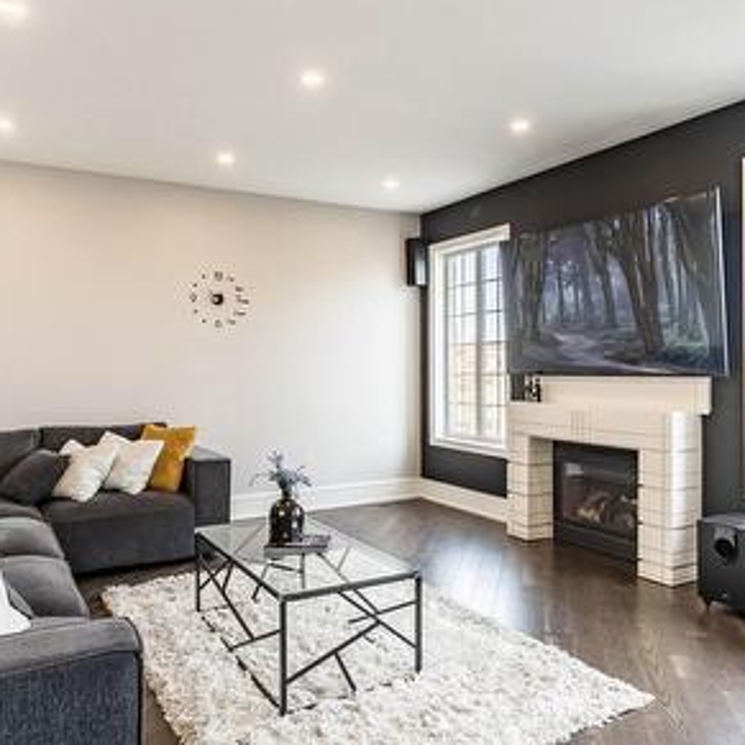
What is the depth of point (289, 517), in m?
3.08
